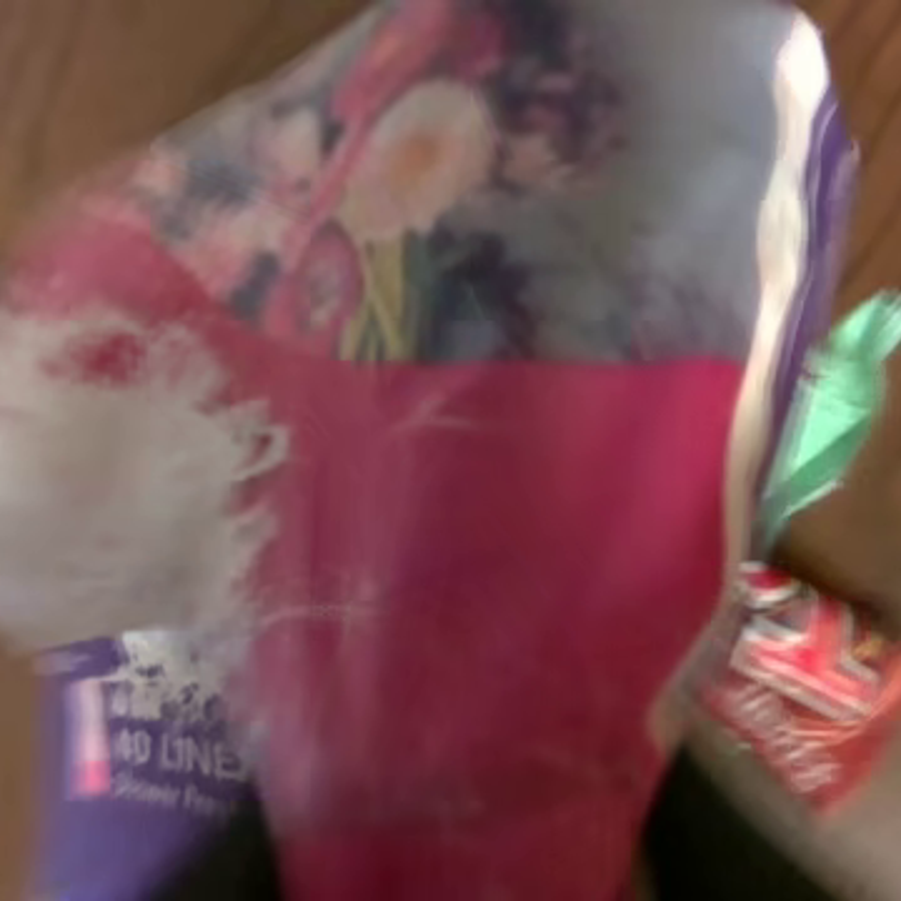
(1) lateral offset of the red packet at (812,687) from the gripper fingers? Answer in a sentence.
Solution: The lateral shift required before the jaws line up with the red packet at (812,687) is 7.7cm to the right.
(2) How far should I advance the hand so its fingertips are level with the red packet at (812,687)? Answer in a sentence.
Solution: In the pointing direction, the distance still to close between the jaws and the red packet at (812,687) is 7.0cm.
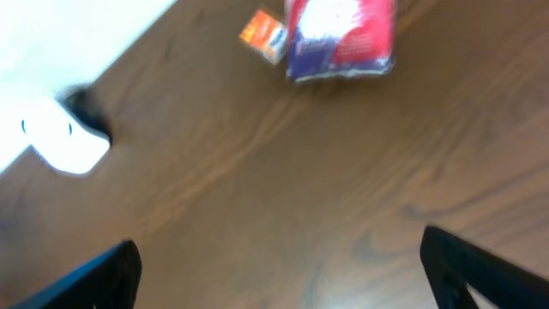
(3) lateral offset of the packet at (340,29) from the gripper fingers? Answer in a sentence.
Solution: The lateral shift required before the jaws line up with the packet at (340,29) is 7.7cm to the right.
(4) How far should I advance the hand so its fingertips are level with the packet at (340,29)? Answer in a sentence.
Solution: In the pointing direction, the distance still to close between the jaws and the packet at (340,29) is 28.2cm.
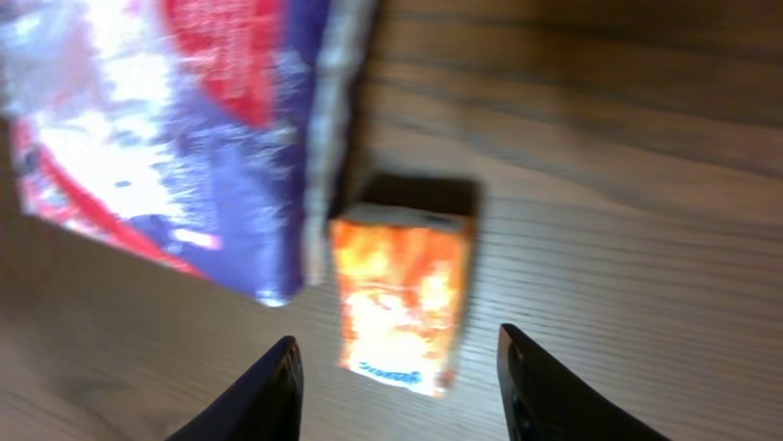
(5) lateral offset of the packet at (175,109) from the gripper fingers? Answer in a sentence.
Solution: The lateral shift required before the jaws line up with the packet at (175,109) is 6.2cm to the left.
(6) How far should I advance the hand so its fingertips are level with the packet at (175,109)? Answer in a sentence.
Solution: In the pointing direction, the distance still to close between the jaws and the packet at (175,109) is 4.5cm.
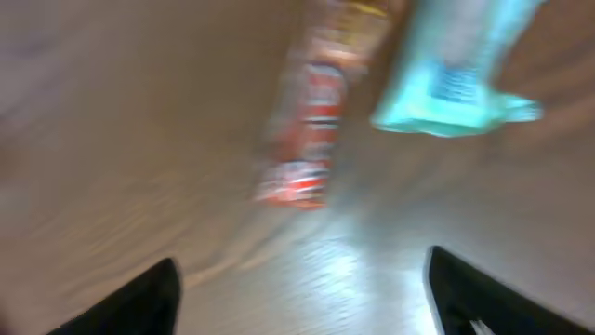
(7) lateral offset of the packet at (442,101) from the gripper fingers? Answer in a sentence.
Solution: The lateral shift required before the jaws line up with the packet at (442,101) is 8.1cm to the right.
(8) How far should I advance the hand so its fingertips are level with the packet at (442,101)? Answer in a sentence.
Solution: In the pointing direction, the distance still to close between the jaws and the packet at (442,101) is 9.3cm.
